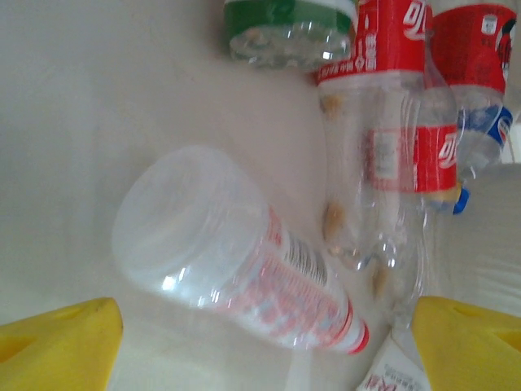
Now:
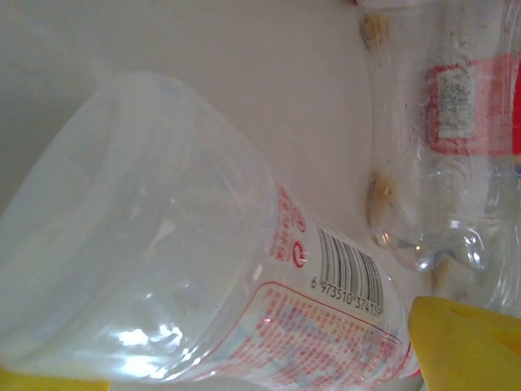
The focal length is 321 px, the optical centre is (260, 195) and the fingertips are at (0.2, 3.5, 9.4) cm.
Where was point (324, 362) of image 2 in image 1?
[292, 307]
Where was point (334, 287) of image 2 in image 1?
[297, 264]
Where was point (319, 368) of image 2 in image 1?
[289, 311]
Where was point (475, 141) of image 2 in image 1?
[393, 181]
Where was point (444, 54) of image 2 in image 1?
[376, 122]
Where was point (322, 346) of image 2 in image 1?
[291, 296]
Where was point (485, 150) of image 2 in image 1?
[398, 188]
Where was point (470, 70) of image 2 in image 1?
[392, 134]
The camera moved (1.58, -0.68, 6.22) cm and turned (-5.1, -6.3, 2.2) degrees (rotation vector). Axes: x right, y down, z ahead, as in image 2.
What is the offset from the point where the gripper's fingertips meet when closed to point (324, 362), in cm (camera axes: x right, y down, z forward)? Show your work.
Same point in image 1: (292, 307)
Lens distortion: small
Without the rotation = (292, 307) rotated by (5.1, 6.3, -2.2) degrees = (331, 276)
Parallax in y = 276 - 362 = -86 px
Pixels from centre = 276 - 195 = 81 px
Depth = (focal length * move down - pixels from centre * move ahead) / parallax = (321 * (-0.68) - 81 * 6.22) / (-86) = (-218.28 - 503.82) / (-86) = -722.1 / (-86) = 8.4 cm
Right of the camera = (x - centre x) * depth / focal length = (324 - 260) * 8.4 / 321 = 1.7 cm
Down from the camera = (y - centre y) * depth / focal length = (362 - 195) * 8.4 / 321 = 4.4 cm
Offset = (right, down, depth) - fingertips = (1.7, 4.4, 8.4) - (0.2, 3.5, 9.4) = (1.5, 0.9, -1.0) cm
Would the fingertips close on that exact spot? yes
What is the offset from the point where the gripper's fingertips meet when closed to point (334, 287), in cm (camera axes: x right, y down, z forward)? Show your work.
Same point in image 1: (297, 264)
Lens distortion: small
Without the rotation = (297, 264) rotated by (5.1, 6.3, -2.2) degrees = (335, 233)
Parallax in y = 233 - 287 = -54 px
Pixels from centre = 233 - 195 = 38 px
Depth = (focal length * move down - pixels from centre * move ahead) / parallax = (321 * (-0.68) - 38 * 6.22) / (-54) = (-218.28 - 236.36) / (-54) = -454.64 / (-54) = 8.4 cm
Right of the camera = (x - centre x) * depth / focal length = (334 - 260) * 8.4 / 321 = 1.9 cm
Down from the camera = (y - centre y) * depth / focal length = (287 - 195) * 8.4 / 321 = 2.4 cm
Offset = (right, down, depth) - fingertips = (1.9, 2.4, 8.4) - (0.2, 3.5, 9.4) = (1.7, -1.1, -1.0) cm
Would the fingertips close on that exact spot? maybe
